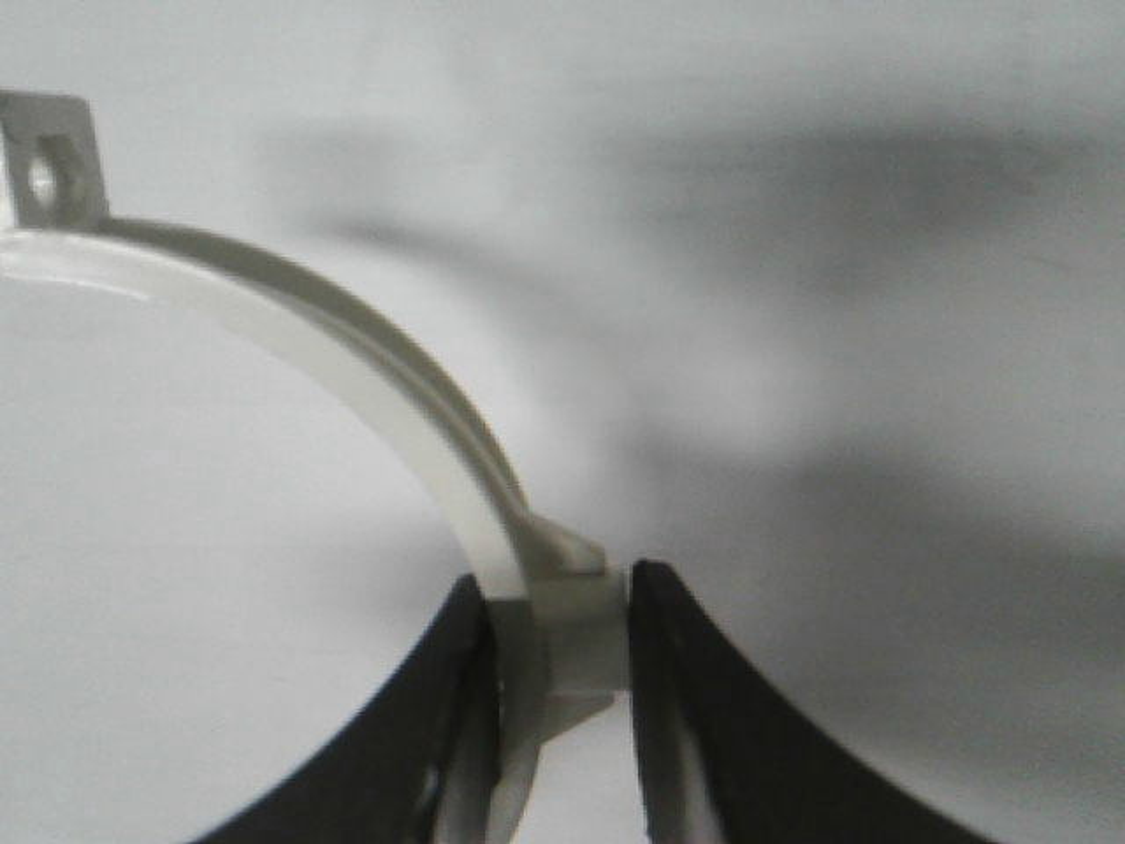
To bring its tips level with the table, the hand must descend 54 mm.
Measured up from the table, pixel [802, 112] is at 0 mm.
